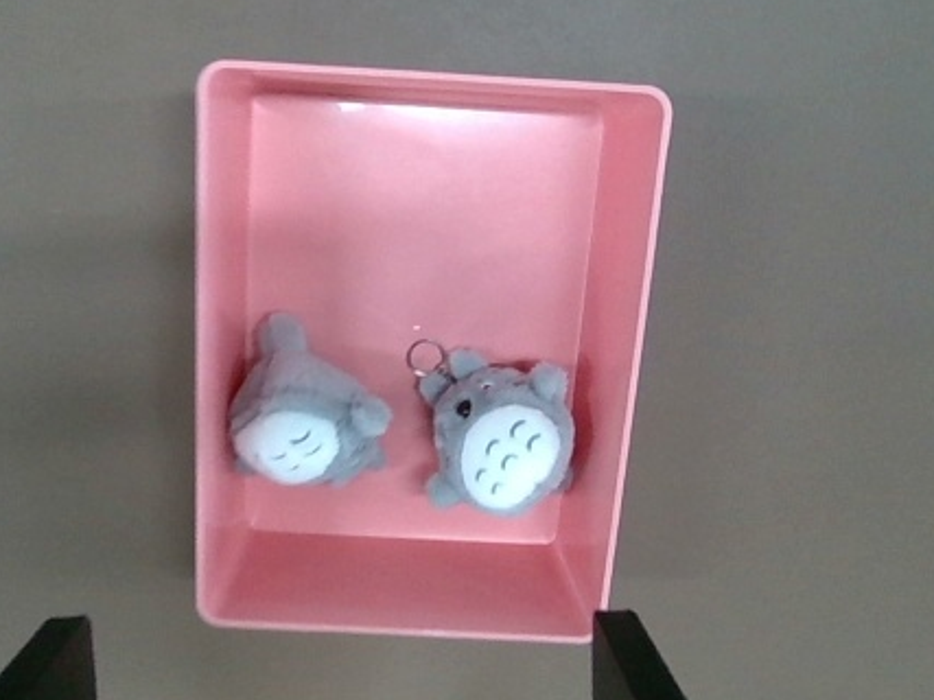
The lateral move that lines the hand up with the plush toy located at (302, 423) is 4.2 centimeters left.
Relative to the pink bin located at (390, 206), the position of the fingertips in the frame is lower.
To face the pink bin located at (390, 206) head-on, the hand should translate 0.9 centimeters right and 8.7 centimeters up.
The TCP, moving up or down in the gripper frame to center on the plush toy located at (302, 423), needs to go 3.9 centimeters down.
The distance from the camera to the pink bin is 53.8 centimeters.
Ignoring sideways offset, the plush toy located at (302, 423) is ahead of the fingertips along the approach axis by 32.6 centimeters.
